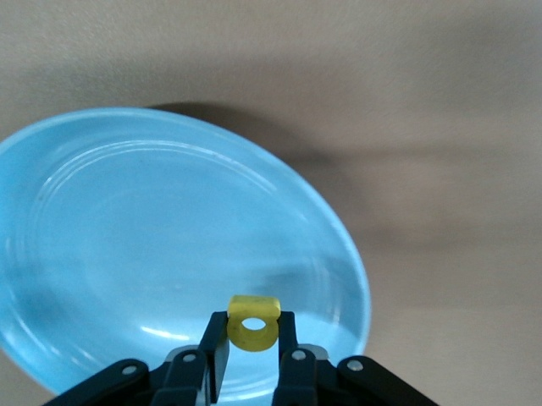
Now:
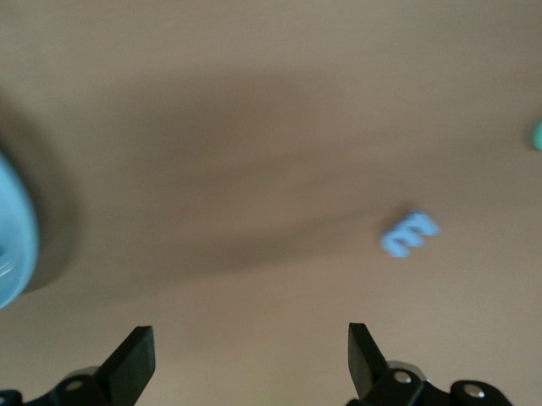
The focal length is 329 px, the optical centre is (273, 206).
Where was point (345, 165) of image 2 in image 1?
out of view
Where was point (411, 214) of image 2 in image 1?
out of view
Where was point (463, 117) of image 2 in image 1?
out of view
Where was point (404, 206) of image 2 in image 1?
out of view
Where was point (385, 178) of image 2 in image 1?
out of view
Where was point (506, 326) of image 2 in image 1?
out of view
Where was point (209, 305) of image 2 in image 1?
out of view
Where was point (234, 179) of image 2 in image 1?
out of view
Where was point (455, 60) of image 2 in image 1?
out of view
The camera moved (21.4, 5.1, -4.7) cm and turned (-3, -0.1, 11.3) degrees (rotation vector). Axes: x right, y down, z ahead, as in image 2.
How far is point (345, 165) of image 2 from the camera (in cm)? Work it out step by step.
Match in image 1: out of view, so can't triangulate
Estimated depth ≈ 22.3 cm
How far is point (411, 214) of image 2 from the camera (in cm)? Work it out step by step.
Match in image 1: out of view, so can't triangulate
Estimated depth ≈ 24.0 cm
